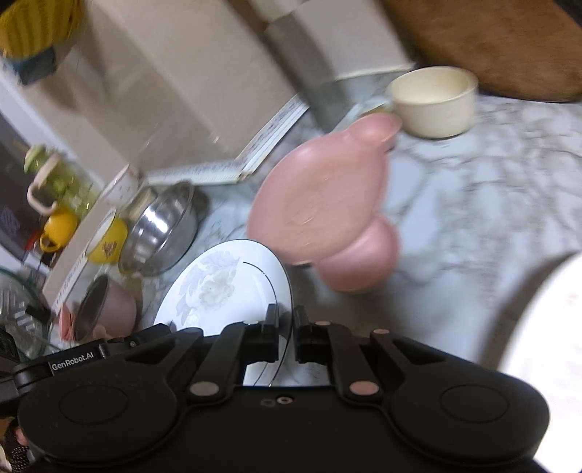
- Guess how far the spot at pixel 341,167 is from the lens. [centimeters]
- approximately 30.6 cm
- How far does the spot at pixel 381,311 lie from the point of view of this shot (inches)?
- approximately 7.6 in
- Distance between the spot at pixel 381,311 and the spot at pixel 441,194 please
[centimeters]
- approximately 12.6 cm
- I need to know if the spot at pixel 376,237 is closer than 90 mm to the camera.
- no
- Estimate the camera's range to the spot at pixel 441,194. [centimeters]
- approximately 22.1 cm
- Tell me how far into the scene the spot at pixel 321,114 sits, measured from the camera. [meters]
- approximately 0.364 m
